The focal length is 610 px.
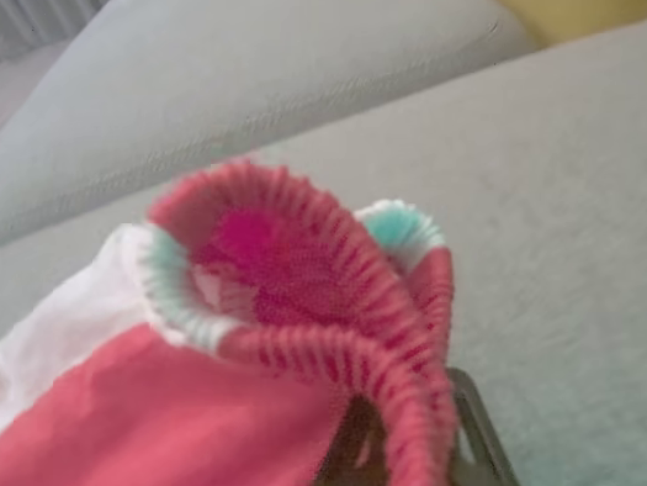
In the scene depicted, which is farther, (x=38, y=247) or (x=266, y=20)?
(x=266, y=20)

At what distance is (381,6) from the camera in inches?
22.61

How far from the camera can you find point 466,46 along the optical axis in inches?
20.02

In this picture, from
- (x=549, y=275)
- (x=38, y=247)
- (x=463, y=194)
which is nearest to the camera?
(x=549, y=275)

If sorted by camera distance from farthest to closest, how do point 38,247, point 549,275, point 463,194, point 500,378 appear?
point 38,247, point 463,194, point 549,275, point 500,378

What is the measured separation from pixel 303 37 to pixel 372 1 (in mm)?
79

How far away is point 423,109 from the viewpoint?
319mm

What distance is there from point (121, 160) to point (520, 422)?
0.461 m

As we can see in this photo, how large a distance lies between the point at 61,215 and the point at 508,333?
0.456 m

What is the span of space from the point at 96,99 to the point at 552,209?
0.516 metres

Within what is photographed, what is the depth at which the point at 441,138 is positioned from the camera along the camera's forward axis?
0.908 feet

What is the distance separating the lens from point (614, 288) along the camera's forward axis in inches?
6.40

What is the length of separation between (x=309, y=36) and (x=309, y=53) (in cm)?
2.8

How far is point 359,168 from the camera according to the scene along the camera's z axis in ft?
0.914

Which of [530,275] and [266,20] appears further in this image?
[266,20]

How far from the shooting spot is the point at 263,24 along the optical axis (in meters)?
0.611

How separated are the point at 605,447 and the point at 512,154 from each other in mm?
144

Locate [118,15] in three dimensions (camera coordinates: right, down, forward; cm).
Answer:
(-27.3, -30.3, 92.3)

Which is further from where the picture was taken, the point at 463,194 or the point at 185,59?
the point at 185,59

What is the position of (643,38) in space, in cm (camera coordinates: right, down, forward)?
(16.7, -10.7, 31.6)

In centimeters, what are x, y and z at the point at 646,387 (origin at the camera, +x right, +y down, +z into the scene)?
(7.7, 3.4, 13.3)

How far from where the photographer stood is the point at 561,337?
15.4 centimetres

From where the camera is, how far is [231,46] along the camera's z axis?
0.597 metres
